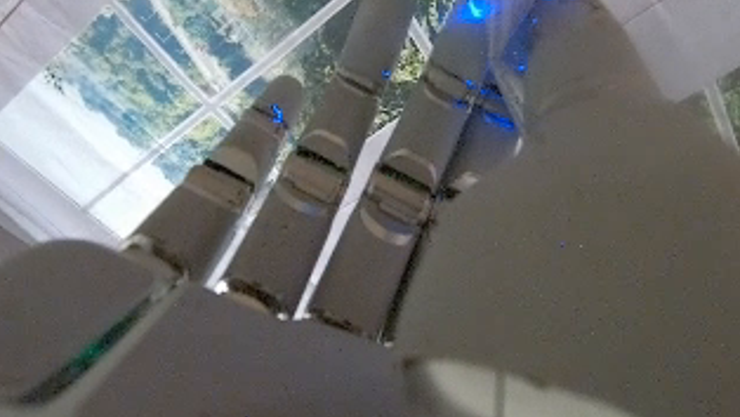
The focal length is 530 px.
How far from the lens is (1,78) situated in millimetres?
488

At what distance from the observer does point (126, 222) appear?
0.585 m

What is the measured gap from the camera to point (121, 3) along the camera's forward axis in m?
0.446

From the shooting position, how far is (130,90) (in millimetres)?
492

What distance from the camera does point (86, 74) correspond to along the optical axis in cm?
48.4

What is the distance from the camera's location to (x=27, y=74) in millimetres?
485

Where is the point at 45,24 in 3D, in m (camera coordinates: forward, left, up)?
(0.457, 0.282, 0.148)

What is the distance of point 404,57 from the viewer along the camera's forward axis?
1.549 feet

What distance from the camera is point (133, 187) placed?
0.556m

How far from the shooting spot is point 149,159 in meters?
0.536

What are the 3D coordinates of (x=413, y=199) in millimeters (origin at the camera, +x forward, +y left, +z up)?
(121, -10, 2)
